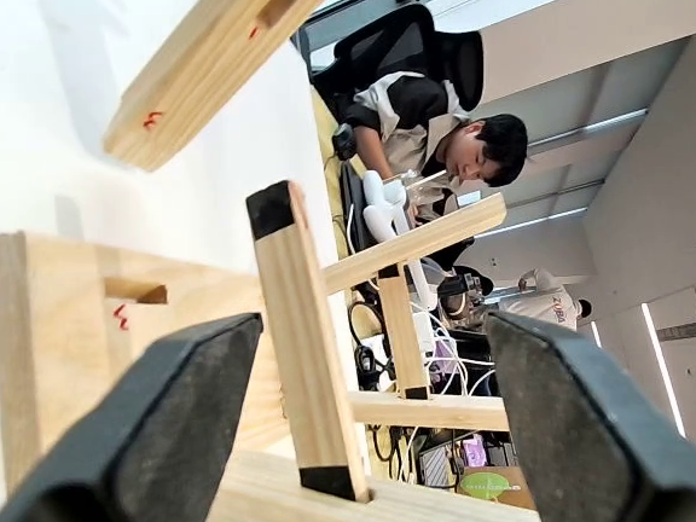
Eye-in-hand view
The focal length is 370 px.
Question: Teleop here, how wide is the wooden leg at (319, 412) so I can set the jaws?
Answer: 2.4 centimeters or so.

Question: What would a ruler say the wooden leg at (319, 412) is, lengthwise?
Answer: It measures roughly 11.9 centimeters.

